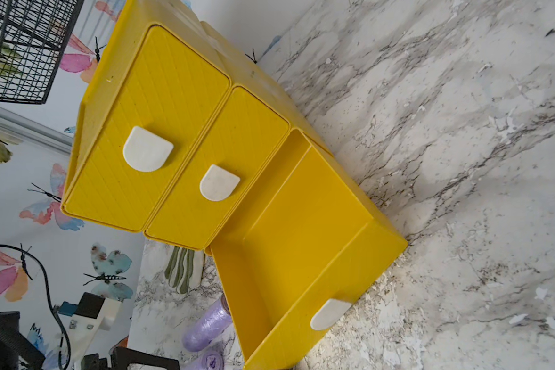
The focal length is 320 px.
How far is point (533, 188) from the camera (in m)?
0.235
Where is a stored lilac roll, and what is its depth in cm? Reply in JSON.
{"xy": [214, 322], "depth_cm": 42.2}
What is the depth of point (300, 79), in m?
0.493
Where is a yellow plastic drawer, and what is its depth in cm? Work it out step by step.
Location: (242, 140)
Endpoints: (176, 245), (264, 104)
Span in the image = √((264 - 176)² + (245 - 104)²) = 166 px
Real span ≈ 18.1 cm
Depth = focal length · real span / span in the image = 320 · 18.1 / 166 = 34.9 cm
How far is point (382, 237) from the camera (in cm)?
26.3
